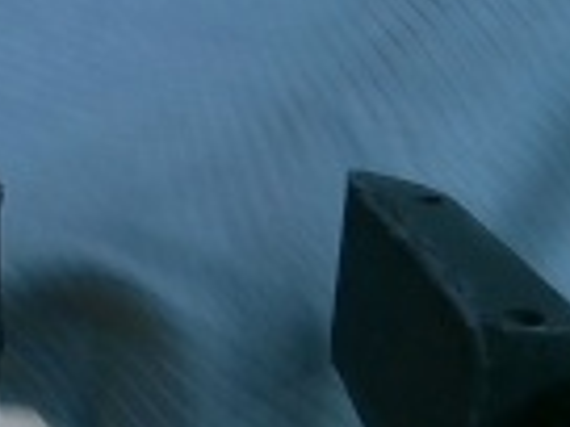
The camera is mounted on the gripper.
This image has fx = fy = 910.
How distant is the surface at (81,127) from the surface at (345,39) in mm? 53 mm
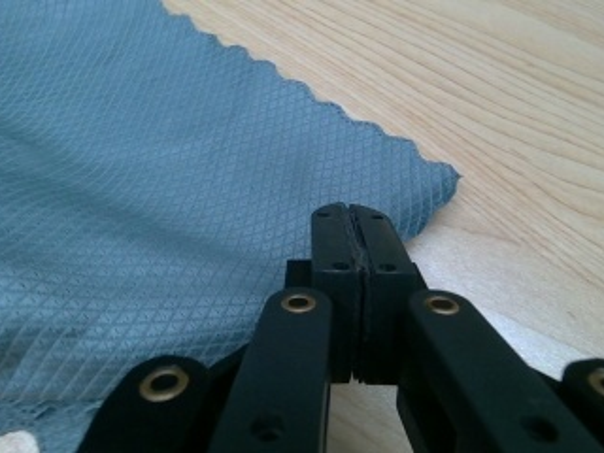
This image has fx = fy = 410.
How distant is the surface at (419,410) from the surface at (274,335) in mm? 29 mm
